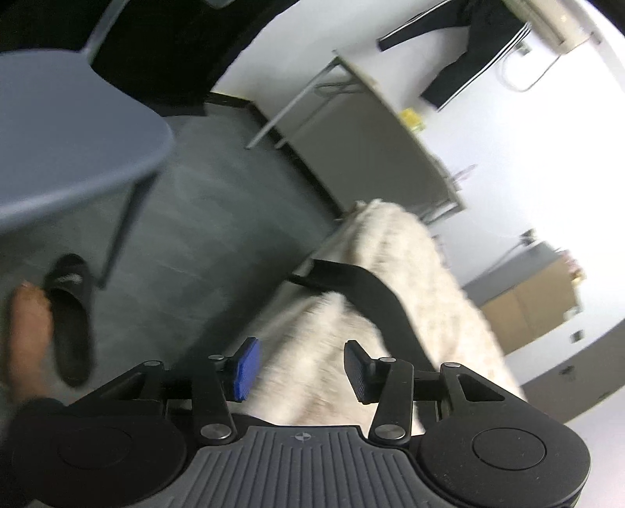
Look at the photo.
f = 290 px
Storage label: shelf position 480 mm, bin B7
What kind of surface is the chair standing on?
A dark grey floor

What's the distance to the cardboard box at <527, 305> from the camera position?
47.3 inches

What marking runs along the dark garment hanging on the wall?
It has white stripes running along its edge.

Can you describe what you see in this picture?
Your gripper is in front of a fluffy cream blanket with a black strap lying on it, in a white-walled room with a chair, a bare foot next to a dark slipper, and dark clothing hanging up.

What's the distance to the point at <371, 90> from the camera position?
44.7 inches

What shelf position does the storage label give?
The label gives a shelf position of 480 mm.

